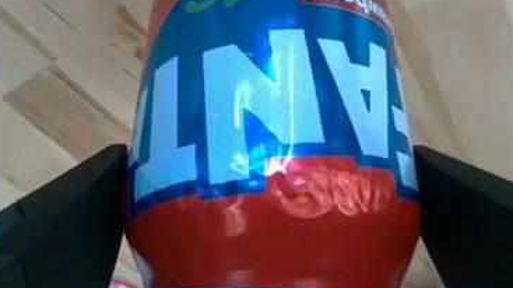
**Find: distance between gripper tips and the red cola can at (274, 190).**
0.033 meters

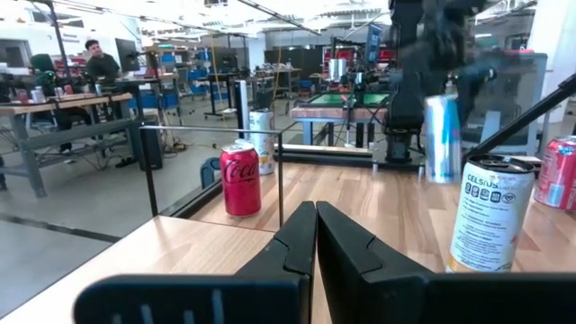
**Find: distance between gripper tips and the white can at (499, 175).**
0.236 meters

